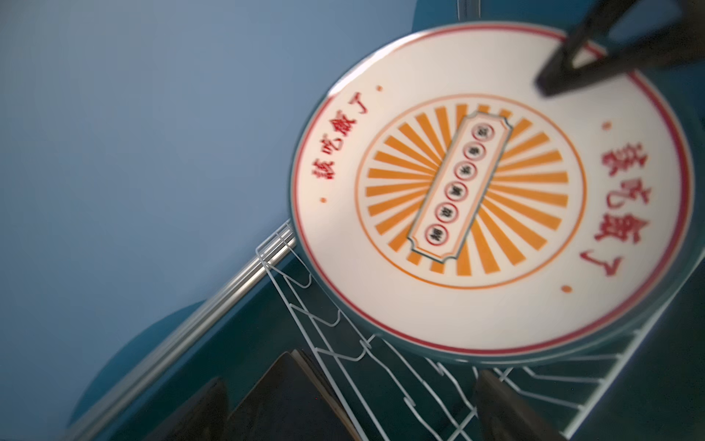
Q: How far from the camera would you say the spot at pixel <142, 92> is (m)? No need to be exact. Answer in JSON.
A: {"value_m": 0.32}
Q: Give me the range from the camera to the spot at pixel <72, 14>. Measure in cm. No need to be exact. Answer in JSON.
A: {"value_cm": 26}
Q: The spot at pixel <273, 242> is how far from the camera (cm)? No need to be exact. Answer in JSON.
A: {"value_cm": 47}
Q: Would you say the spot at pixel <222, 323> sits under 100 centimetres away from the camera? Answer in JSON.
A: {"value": true}
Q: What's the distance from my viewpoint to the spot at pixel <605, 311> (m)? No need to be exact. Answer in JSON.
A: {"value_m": 0.10}
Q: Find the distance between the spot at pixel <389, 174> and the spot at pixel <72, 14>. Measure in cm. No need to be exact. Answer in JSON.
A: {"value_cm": 38}
